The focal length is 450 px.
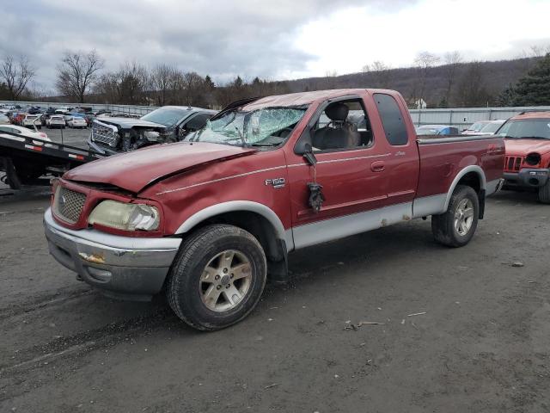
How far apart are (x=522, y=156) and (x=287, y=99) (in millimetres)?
6333

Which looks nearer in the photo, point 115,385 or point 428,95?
point 115,385

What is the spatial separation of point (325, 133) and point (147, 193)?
2.01 metres

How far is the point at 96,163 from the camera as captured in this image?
157 inches

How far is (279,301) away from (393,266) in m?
1.69

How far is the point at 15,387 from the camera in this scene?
9.39 ft

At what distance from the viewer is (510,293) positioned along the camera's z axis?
4.36m

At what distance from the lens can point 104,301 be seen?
4.18 metres

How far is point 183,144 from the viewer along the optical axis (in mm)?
4336

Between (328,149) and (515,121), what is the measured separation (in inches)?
323

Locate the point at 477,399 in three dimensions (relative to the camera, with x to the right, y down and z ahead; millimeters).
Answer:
(1247, 1189, 2754)

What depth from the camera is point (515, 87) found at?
1893 inches

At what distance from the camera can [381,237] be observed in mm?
6434

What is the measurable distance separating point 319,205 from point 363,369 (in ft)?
4.97

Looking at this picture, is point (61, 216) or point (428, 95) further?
point (428, 95)

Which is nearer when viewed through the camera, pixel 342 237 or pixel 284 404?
pixel 284 404

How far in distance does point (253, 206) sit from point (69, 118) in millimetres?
51368

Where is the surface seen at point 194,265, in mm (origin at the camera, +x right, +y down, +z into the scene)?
(-595, 436, 3309)

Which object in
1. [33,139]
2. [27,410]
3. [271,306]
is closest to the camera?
[27,410]

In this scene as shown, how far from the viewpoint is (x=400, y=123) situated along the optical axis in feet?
16.3

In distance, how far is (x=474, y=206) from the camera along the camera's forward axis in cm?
592

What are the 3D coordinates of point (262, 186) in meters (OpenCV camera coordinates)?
(-0.10, -0.17, 3.71)

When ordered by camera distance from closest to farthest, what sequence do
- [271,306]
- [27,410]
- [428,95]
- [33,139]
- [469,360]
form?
[27,410], [469,360], [271,306], [33,139], [428,95]
